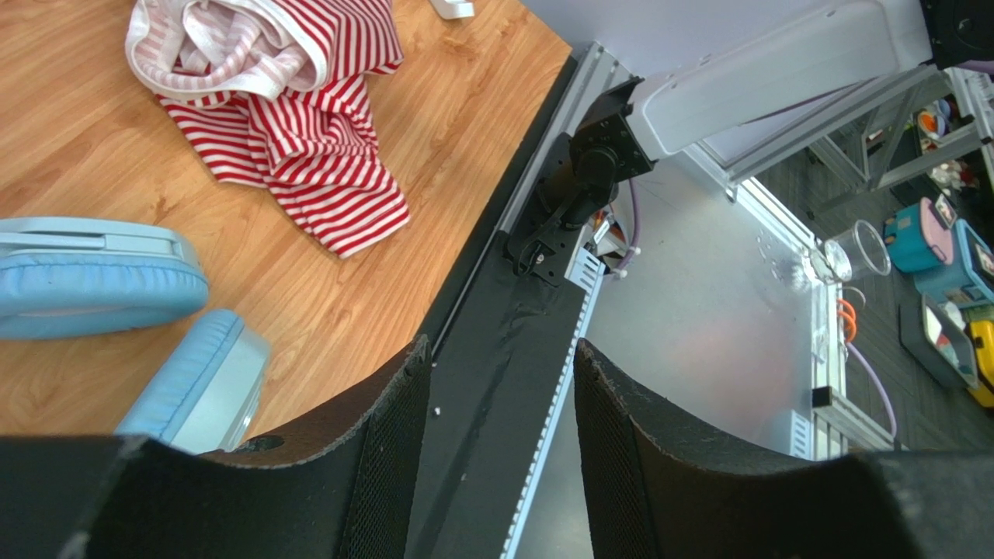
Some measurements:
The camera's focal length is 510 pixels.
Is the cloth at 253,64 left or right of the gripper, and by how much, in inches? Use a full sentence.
Relative to the jaws, the side-to-side position of the cloth at 253,64 is 6.9 in to the left.
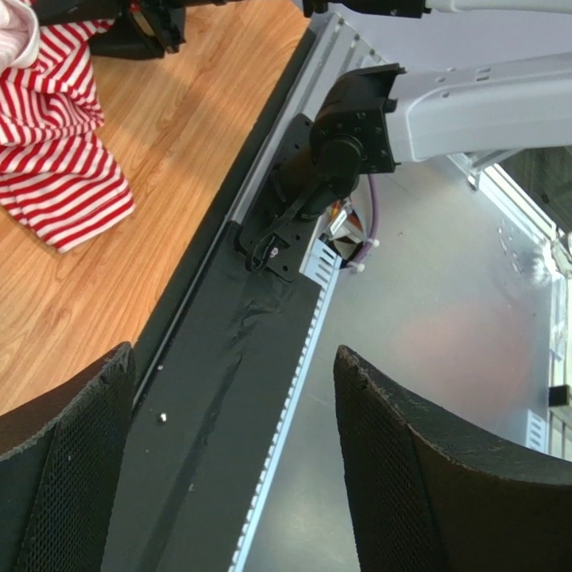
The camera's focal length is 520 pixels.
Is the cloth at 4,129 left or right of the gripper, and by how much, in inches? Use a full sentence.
Relative to the jaws, the side-to-side position of the cloth at 4,129 is 6.0 in to the left.
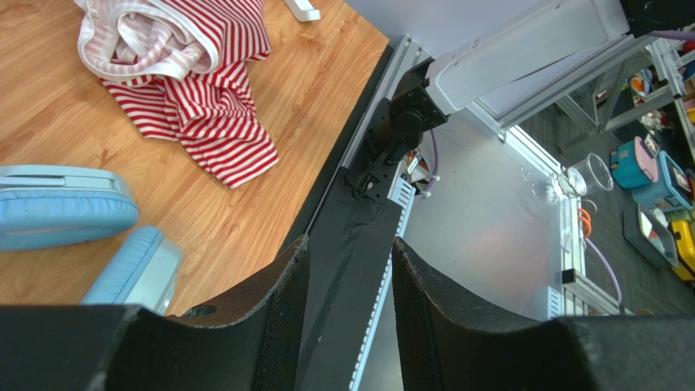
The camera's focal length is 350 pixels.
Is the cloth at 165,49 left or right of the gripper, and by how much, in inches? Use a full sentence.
Relative to the jaws, the side-to-side position of the cloth at 165,49 is 7.5 in to the left.
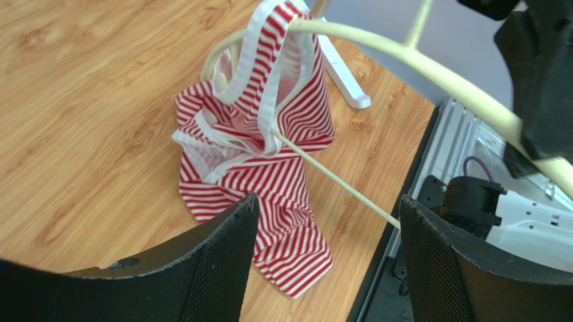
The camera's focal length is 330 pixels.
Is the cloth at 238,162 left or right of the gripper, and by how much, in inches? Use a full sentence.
Relative to the jaws, the side-to-side position of the cloth at 238,162 is 4.4 in to the left.
